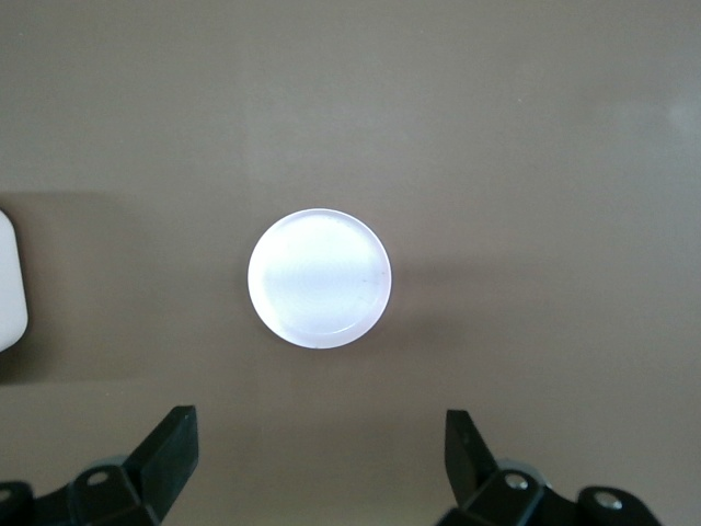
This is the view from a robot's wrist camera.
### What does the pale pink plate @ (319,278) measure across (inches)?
7.3 in wide.

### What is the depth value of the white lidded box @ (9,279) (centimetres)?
Estimated at 52.3 cm.

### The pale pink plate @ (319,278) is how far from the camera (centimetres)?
56.4 cm from the camera.

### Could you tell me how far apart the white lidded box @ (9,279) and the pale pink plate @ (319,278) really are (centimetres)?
I'd say 38.6 cm.

